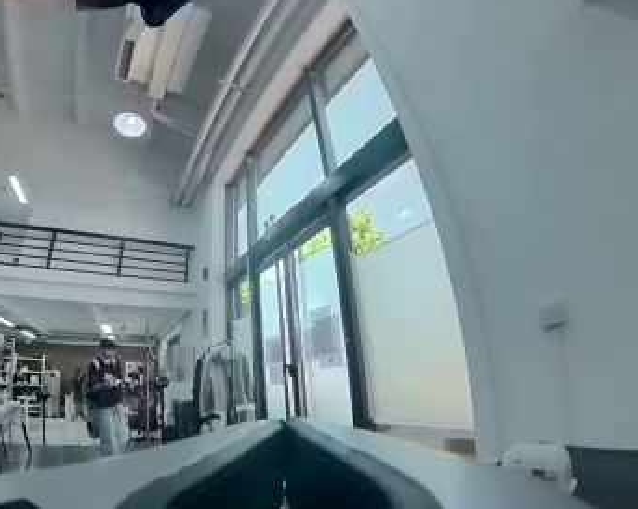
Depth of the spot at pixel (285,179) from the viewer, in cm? 345.8
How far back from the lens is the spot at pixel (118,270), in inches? 159.0
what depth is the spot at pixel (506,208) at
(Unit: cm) 108.7
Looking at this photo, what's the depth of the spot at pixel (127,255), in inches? 167.7
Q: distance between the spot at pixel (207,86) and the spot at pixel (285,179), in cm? 232.5
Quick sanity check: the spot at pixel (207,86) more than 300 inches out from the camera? no
